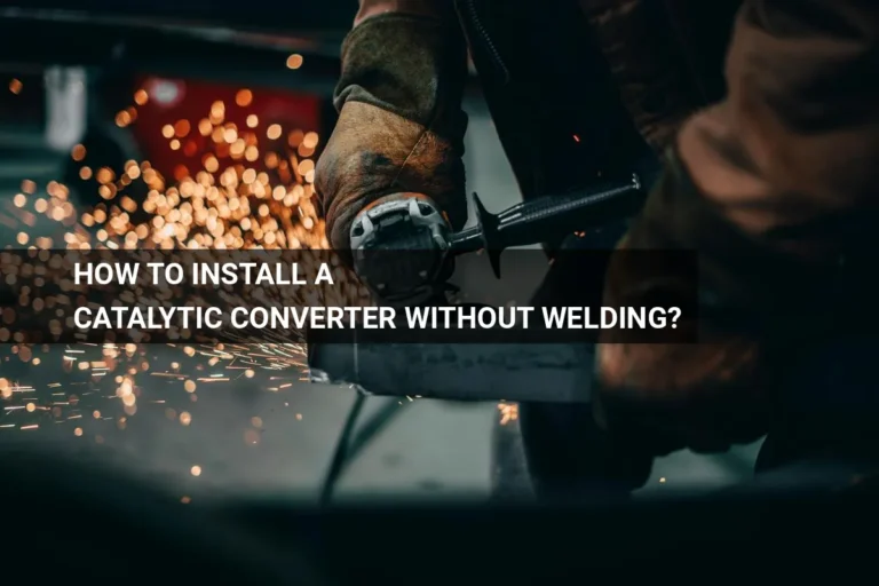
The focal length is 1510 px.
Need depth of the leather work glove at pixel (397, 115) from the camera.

I'd estimate 128 centimetres.

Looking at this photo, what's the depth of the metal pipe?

Close to 114 centimetres.

